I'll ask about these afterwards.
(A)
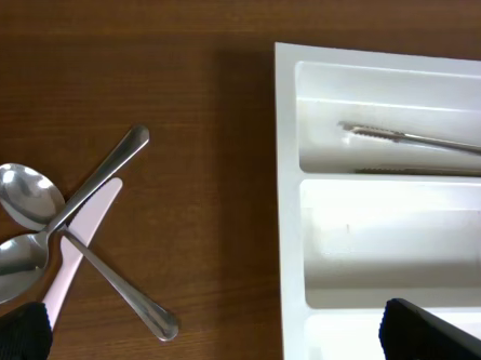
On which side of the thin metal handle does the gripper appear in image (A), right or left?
right
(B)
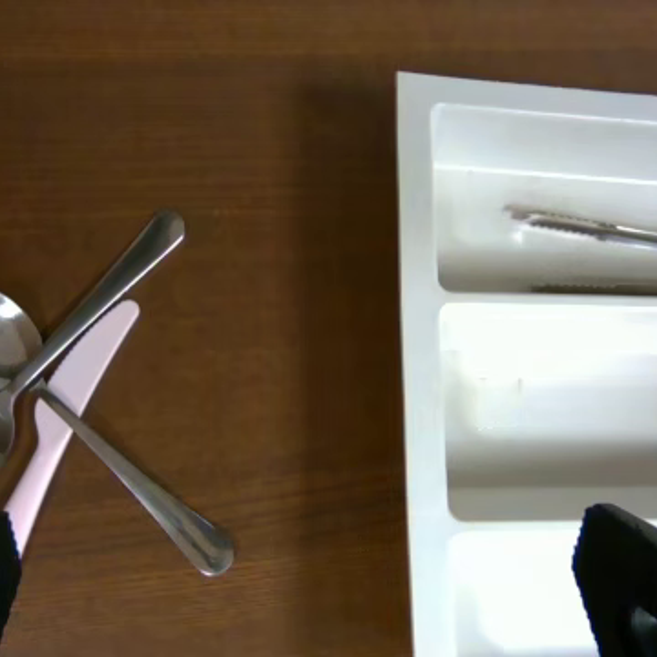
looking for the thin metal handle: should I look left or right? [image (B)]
left
